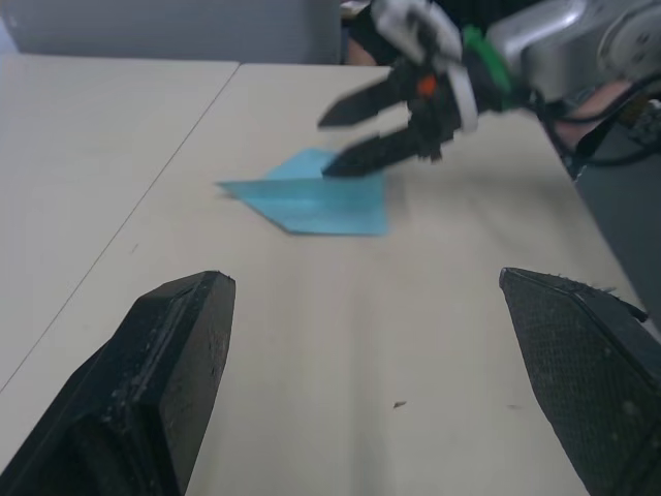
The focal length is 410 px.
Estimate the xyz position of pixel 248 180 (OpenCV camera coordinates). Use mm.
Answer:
(-76, -61, 374)

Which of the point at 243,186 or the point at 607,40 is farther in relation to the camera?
the point at 243,186

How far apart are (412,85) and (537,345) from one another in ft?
0.777

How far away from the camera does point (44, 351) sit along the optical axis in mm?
253

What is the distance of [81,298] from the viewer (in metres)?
0.284

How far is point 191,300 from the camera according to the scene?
0.074m

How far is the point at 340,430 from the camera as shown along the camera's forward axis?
220mm

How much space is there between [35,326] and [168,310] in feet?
0.854

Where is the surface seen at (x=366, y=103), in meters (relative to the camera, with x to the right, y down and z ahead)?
(0.029, -0.116, 0.330)

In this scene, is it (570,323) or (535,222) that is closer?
(570,323)

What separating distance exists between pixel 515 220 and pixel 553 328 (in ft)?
0.960

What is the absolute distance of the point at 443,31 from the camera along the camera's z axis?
0.253m

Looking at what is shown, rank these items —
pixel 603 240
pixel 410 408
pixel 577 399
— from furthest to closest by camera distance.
pixel 603 240
pixel 410 408
pixel 577 399

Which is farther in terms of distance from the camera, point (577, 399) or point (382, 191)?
point (382, 191)

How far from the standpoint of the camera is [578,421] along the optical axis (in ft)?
0.232

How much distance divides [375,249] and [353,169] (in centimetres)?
6.4

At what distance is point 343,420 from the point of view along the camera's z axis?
0.738 feet

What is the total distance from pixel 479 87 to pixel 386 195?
0.123 m

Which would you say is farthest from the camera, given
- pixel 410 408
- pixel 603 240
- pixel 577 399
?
pixel 603 240

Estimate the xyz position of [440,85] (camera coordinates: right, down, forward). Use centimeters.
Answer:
(7.2, -10.7, 26.7)

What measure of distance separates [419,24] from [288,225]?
6.72 inches

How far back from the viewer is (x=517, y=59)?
261 mm

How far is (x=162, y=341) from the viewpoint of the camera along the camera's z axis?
0.063 metres
